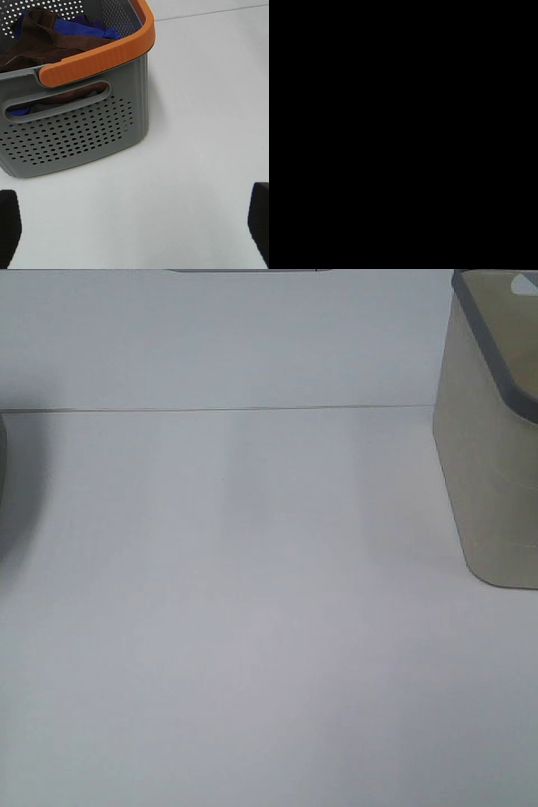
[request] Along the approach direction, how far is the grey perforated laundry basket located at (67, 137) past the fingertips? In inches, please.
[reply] 9.9
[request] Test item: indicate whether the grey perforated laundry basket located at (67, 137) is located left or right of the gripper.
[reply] left
